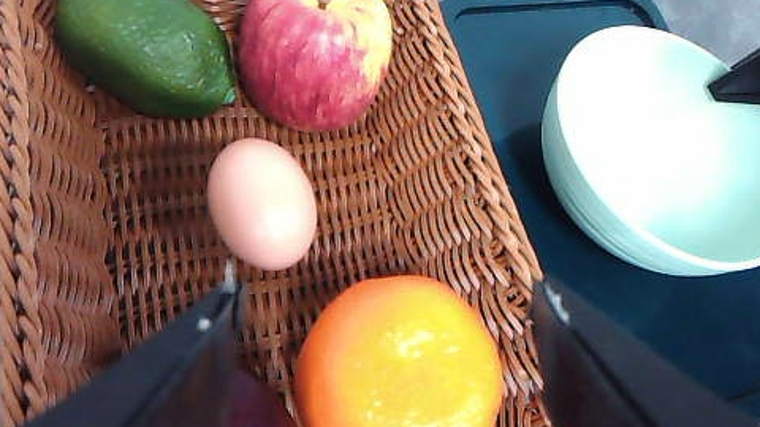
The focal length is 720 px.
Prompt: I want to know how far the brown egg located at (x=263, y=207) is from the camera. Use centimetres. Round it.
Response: approximately 29 cm

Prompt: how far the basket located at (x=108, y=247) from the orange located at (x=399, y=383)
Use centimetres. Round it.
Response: approximately 14 cm

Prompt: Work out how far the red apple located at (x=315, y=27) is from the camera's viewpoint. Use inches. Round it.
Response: approximately 12 in

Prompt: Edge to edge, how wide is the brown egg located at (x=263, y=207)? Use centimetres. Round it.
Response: approximately 4 cm

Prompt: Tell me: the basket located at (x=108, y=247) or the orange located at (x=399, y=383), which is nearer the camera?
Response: the orange

